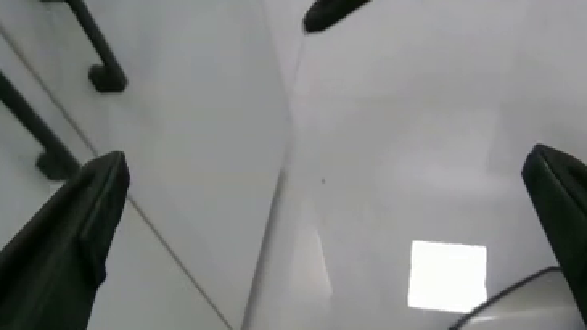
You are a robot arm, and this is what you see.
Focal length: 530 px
> Let me check the distance from the spot at pixel (110, 193) to the handles at pixel (15, 102). (in mm)
Write missing for anything that's not in the picture.
Just about 220 mm.
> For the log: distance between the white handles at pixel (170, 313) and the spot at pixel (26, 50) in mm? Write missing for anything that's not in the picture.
missing
